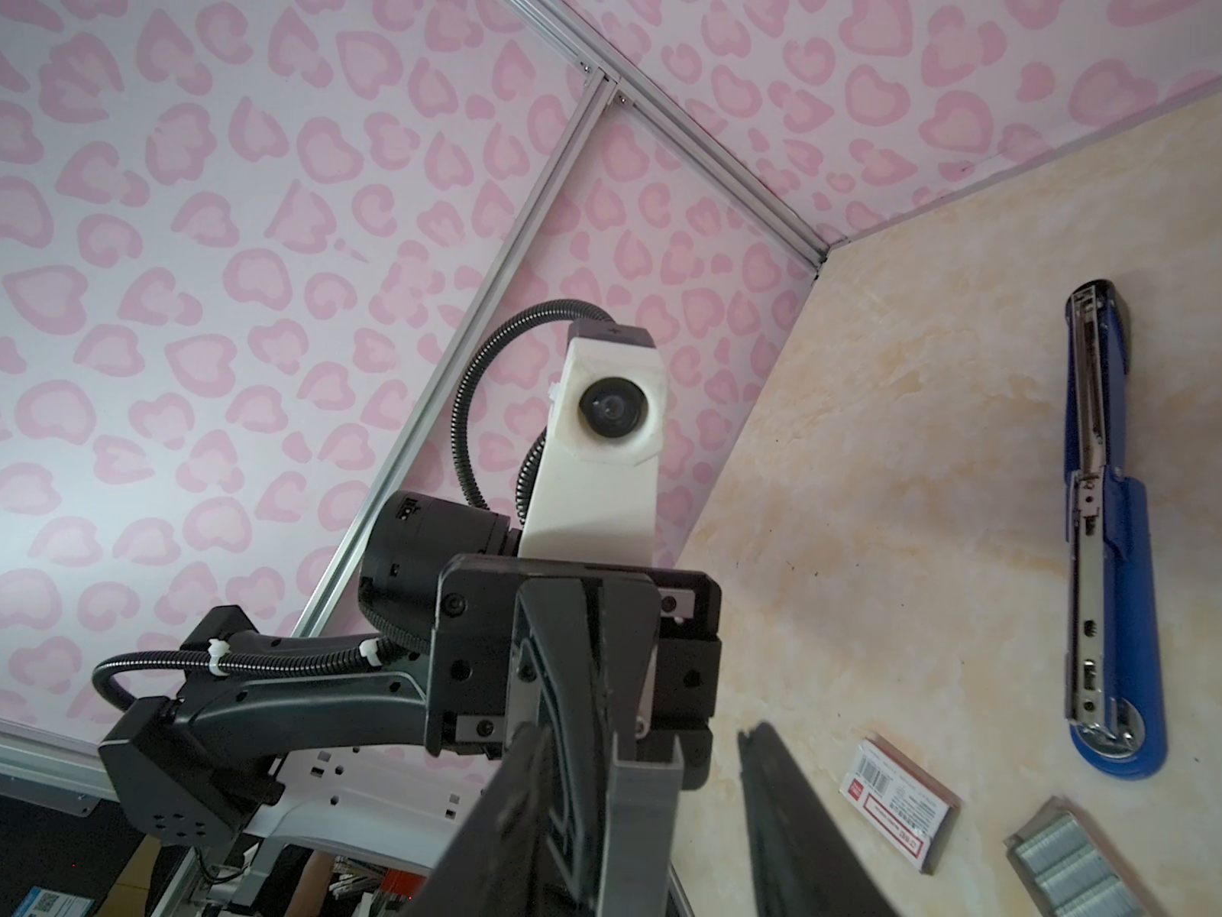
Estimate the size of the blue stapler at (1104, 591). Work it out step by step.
Physical size ≈ 28.6 cm
Endpoints: (1080, 286), (1120, 776)
Size in the image = √((1120 − 1080)² + (776 − 286)²) = 492 px
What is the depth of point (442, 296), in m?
0.691
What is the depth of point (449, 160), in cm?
67.2
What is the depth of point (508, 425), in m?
0.737
